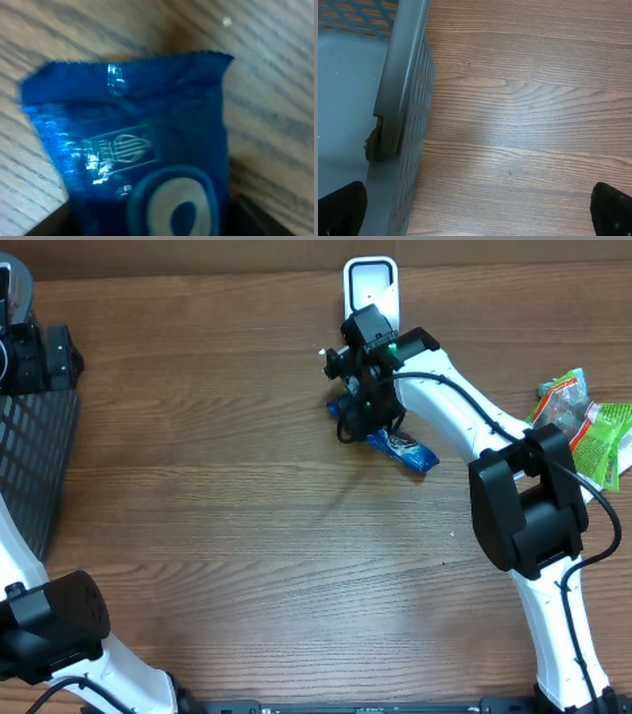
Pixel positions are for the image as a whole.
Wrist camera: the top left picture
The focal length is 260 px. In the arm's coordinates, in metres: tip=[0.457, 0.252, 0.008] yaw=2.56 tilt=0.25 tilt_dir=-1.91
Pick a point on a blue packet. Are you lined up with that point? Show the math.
Blue packet: pixel (137, 167)
Where the gripper would land: (158, 206)
Offset right in the image: about -0.004 m
Offset up in the image: about 0.022 m
Image right, in the arm's axes = (cos(yaw), sin(yaw)) = (cos(2.56), sin(2.56)) = (-0.836, 0.549)
Image up, in the arm's axes = (-sin(yaw), cos(yaw)) = (-0.549, -0.836)
Move = offset right * image right + offset up * image up = -0.004 * (-0.836, 0.549) + 0.022 * (-0.549, -0.836) = (-0.009, -0.021) m
Goal = tip + move = (0.457, 0.252) + (-0.009, -0.021) = (0.448, 0.231) m
Length of the move = sqrt((-0.009)^2 + (-0.021)^2) = 0.023 m
Lined up (within 0.02 m)? 0.023 >= 0.02, so no
